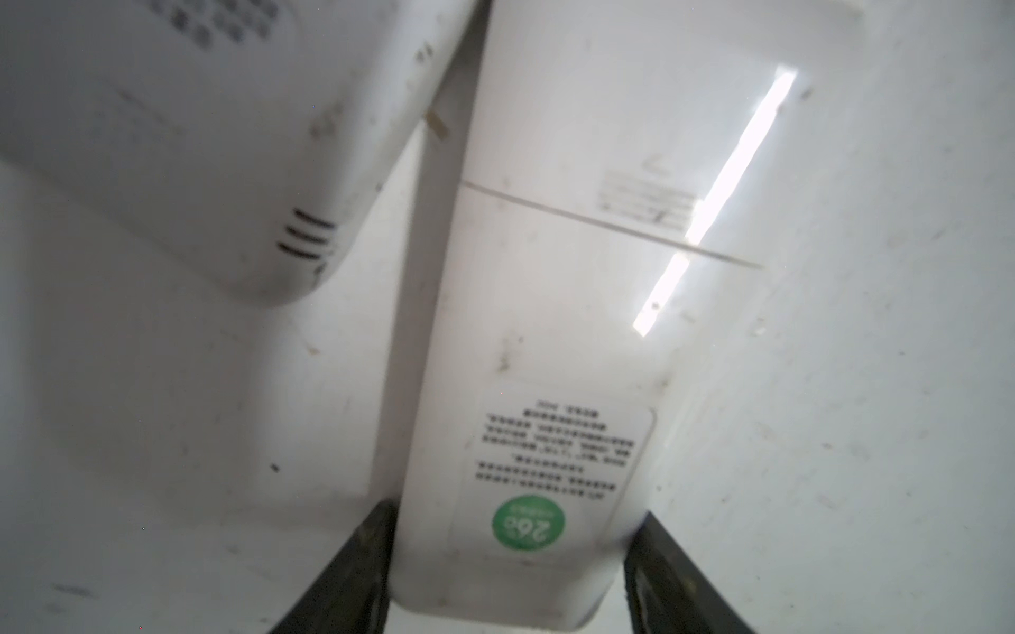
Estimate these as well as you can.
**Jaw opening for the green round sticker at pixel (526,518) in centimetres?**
1.6

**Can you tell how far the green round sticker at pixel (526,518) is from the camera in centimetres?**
7.6

